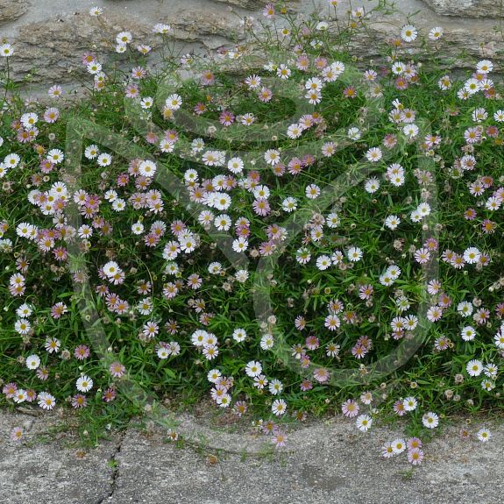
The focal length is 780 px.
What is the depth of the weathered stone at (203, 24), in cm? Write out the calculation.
Opposite edges: (166, 23), (240, 25)
Physical size ≈ 34.8 cm
Size in the image = √((240 − 166)² + (25 − 23)²) = 74 px
Depth = focal length × physical size / size in the image = 780 × 34.8 / 74 = 366.8 cm
